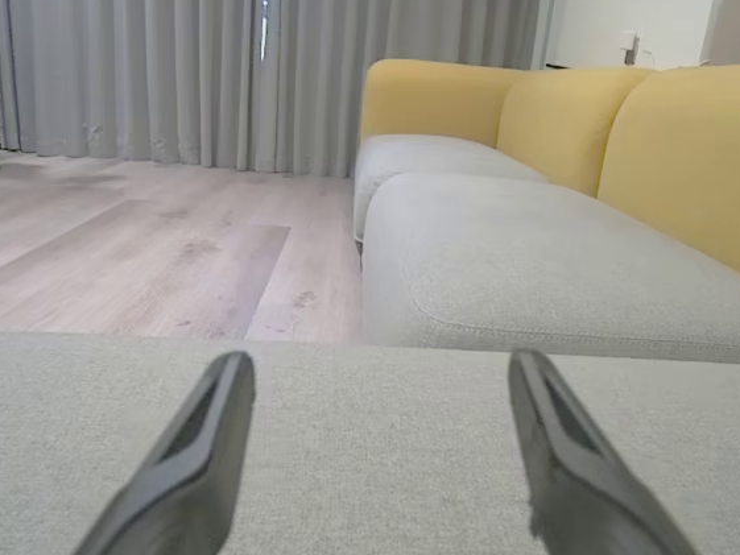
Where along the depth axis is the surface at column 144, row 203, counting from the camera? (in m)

approx. 2.68 metres

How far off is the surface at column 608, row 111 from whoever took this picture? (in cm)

approx. 171 centimetres

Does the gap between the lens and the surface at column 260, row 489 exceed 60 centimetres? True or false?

false

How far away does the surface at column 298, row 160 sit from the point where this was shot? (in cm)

approx. 376 centimetres

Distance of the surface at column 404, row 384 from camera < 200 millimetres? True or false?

false

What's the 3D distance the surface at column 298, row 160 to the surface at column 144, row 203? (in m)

approx. 1.25 metres

